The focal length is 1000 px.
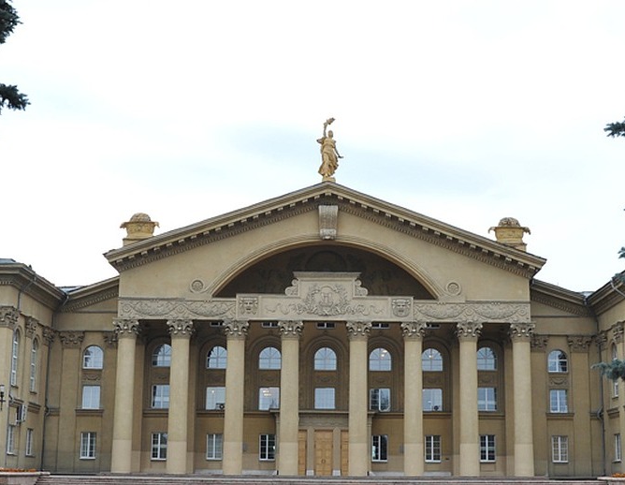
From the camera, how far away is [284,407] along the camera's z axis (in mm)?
46710

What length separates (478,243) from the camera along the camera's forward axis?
48.2 metres

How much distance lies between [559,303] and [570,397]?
495 centimetres

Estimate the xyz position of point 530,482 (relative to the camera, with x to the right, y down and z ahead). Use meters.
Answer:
(9.14, 10.04, 41.35)

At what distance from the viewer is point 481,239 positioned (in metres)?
48.1

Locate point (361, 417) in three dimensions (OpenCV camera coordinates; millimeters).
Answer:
(2313, 8208, 46665)

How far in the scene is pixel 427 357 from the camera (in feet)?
176

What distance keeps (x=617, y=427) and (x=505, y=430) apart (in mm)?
5714

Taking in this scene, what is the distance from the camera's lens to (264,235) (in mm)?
49534

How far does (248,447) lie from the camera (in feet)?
170

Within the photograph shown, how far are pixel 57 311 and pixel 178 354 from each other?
929cm

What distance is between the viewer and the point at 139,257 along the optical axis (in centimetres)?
4860

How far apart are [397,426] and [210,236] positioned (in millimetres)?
14111

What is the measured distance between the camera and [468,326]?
157 ft

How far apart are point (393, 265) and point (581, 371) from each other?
11.4 m

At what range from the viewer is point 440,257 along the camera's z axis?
49.0 meters

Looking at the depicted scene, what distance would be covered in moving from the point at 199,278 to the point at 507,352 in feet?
52.8

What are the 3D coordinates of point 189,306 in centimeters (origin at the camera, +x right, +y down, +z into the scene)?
(-597, 312, 4843)
